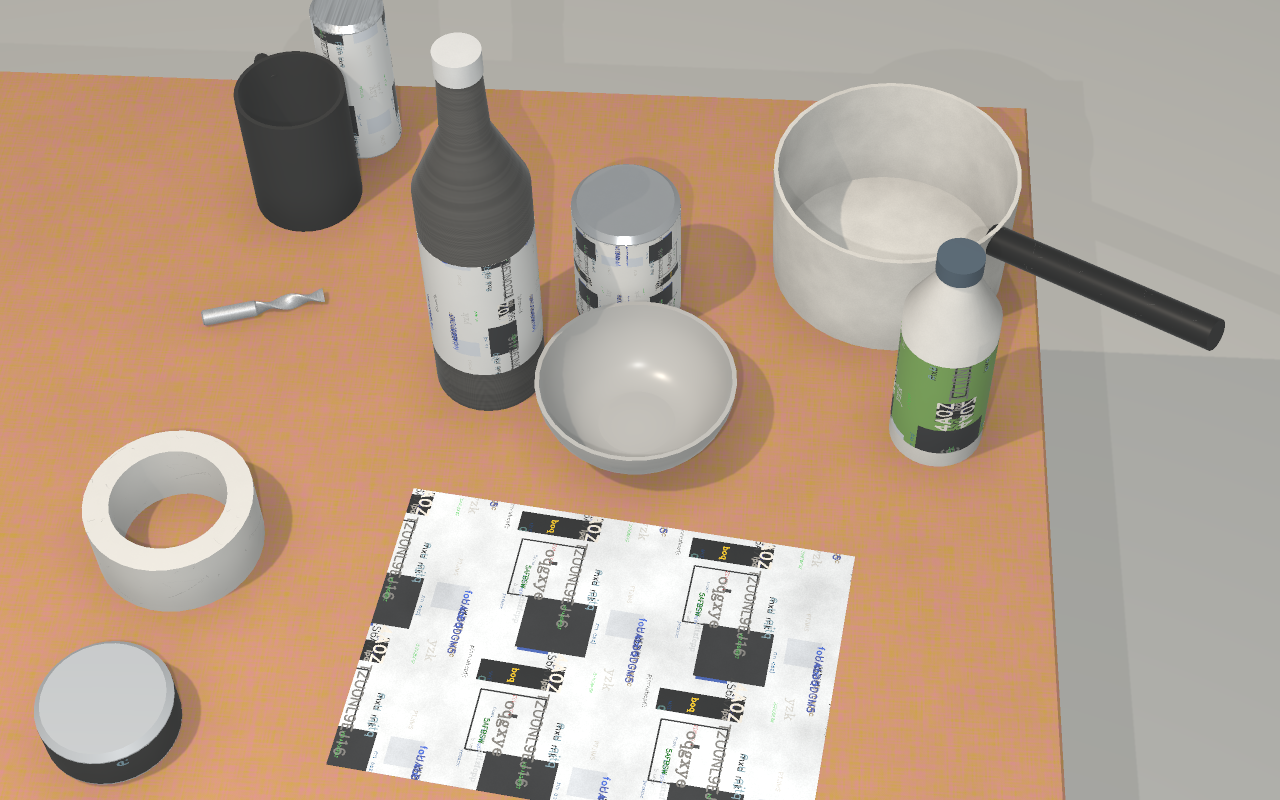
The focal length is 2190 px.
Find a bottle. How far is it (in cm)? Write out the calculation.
Location: (946, 359)
Edges: (899, 344), (994, 359)
Size in pixels = sqrt((994 - 899)**2 + (359 - 344)**2) = 96 px
Actual size ~ 6.1 cm
Depth = focal length * actual size / size in pixels = 2190 * 6.1 / 96 = 139.2 cm
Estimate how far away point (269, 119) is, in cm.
160.8
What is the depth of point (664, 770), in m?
1.335
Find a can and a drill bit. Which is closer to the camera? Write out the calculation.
Can: pixel (108, 712), depth ~ 132.6 cm
Drill bit: pixel (257, 307), depth ~ 155.4 cm
Depths: 132.6 < 155.4
Closer to the camera: can
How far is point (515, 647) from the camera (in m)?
1.389
